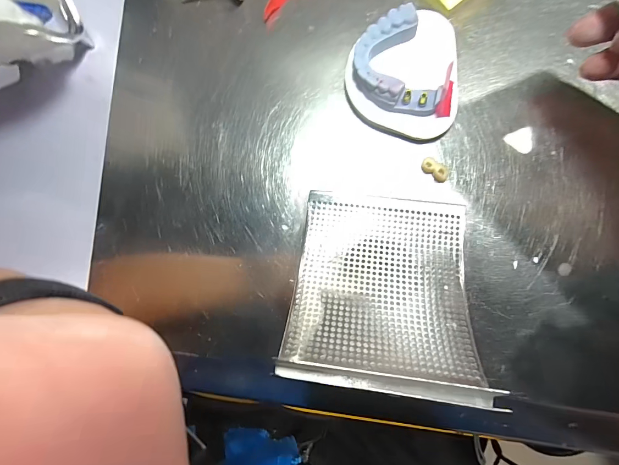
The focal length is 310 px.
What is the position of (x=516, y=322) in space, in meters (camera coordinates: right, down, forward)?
(0.130, 0.057, 0.195)

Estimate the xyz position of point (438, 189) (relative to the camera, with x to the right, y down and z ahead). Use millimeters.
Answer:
(84, -28, 203)

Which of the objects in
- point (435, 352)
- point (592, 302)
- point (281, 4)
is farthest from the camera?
point (281, 4)

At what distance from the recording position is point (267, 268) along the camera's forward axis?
212 mm

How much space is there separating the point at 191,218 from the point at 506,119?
0.714 feet

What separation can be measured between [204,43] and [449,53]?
0.165 m

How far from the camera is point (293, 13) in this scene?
21.8 cm

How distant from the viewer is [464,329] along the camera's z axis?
0.545 feet

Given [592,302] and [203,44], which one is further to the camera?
[203,44]

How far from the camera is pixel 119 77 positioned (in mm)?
229

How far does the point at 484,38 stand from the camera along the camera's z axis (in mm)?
205

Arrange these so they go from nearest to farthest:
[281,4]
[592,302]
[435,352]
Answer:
[435,352] → [592,302] → [281,4]

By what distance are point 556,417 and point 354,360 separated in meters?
0.150

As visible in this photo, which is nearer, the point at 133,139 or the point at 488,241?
the point at 488,241

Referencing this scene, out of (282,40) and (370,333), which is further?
(282,40)

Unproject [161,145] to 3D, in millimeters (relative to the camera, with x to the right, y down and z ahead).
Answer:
(-103, -61, 222)

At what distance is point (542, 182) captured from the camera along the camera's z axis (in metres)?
0.197

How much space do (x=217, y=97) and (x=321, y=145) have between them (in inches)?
3.17

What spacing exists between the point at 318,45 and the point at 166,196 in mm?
147

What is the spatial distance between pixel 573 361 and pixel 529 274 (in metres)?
0.060

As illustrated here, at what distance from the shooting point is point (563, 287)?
0.194 meters

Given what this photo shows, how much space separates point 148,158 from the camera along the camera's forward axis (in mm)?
222

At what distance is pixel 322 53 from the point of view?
0.215 meters
